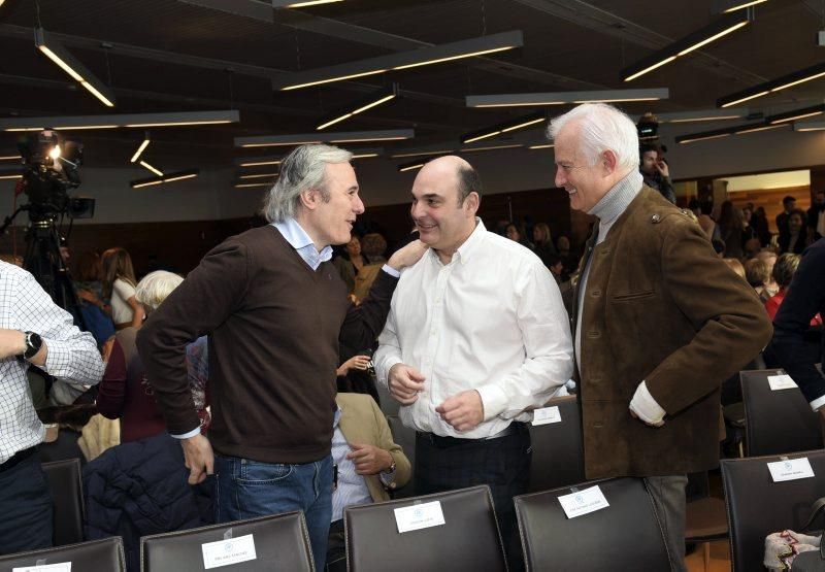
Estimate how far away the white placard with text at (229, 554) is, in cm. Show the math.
Edges: (202, 557), (255, 546)
Actual size ≈ 12.1 cm
Size in pixels = sqrt((255 - 202)^2 + (557 - 546)^2) = 54 px
Focal length ≈ 800 px
Distance from the camera = focal length * actual size / size in pixels = 800 * 12.1 / 54 = 179.3 cm
